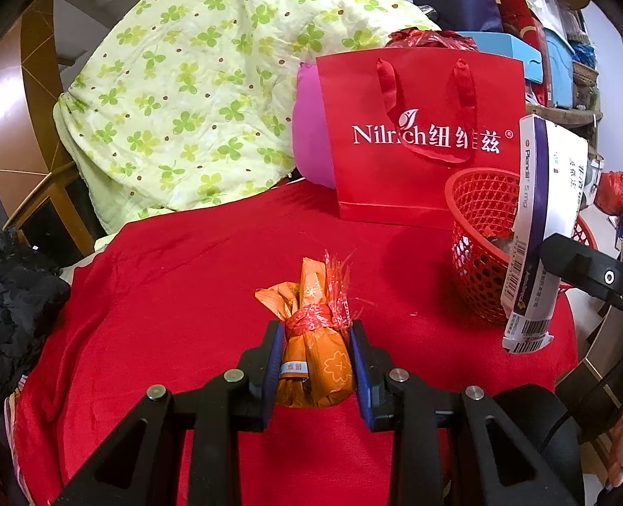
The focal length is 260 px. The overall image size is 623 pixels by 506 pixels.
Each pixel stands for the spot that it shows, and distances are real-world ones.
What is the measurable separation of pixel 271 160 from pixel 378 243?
62.9 centimetres

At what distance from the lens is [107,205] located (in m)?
0.841

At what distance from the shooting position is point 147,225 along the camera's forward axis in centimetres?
65.3

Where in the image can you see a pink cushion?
[310, 142]

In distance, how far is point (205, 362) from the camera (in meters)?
0.329

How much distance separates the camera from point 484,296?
257mm

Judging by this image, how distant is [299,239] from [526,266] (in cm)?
44.3

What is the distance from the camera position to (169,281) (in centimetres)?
52.4

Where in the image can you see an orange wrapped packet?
(312,351)

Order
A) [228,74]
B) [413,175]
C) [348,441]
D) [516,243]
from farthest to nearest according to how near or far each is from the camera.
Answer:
[228,74]
[413,175]
[348,441]
[516,243]

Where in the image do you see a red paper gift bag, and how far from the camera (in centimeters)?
(421, 142), 37.3 centimeters

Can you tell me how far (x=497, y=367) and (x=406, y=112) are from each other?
395mm

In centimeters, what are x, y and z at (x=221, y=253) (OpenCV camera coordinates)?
(-20.2, -0.1, 55.3)

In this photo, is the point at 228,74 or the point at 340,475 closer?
the point at 340,475

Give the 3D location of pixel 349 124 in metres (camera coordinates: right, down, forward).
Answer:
(0.066, -0.224, 0.406)

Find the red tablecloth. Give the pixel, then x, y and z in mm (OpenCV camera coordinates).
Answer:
(187,301), at (-241, 93, 452)

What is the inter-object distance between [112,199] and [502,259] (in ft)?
4.093

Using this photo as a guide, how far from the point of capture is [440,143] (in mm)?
357

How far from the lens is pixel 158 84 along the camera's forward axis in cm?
72.1

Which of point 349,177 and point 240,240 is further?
point 240,240

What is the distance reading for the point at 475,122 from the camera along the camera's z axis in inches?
12.09

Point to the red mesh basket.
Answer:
[475,234]

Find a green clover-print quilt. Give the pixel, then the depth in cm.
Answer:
(196, 101), 81.4 cm
